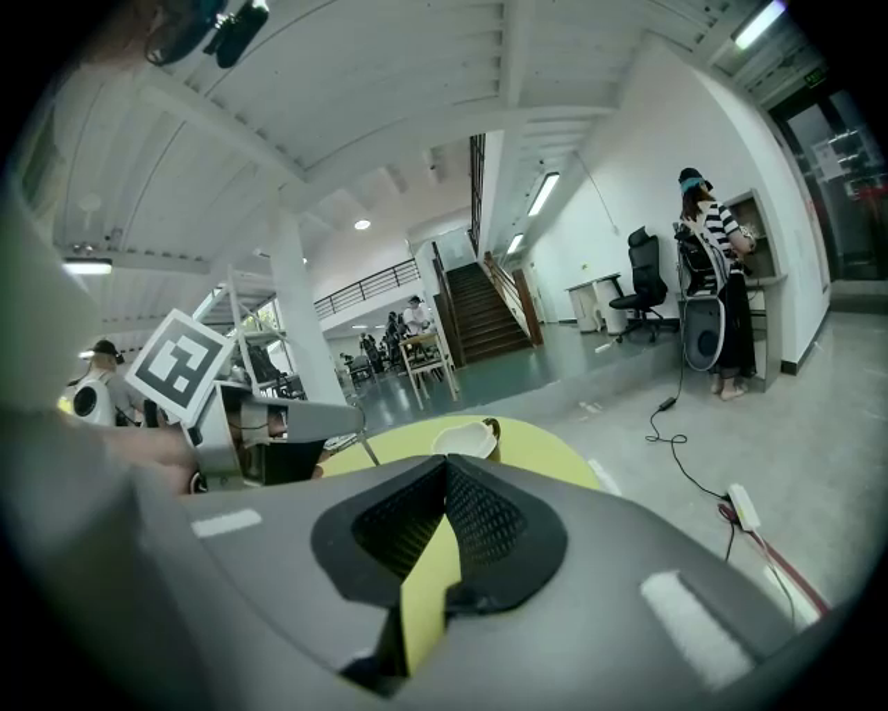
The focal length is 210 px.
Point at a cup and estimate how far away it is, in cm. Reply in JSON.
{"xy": [465, 439], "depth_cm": 29.6}
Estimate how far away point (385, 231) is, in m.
6.226
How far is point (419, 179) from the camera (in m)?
5.293
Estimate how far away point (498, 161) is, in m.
1.819
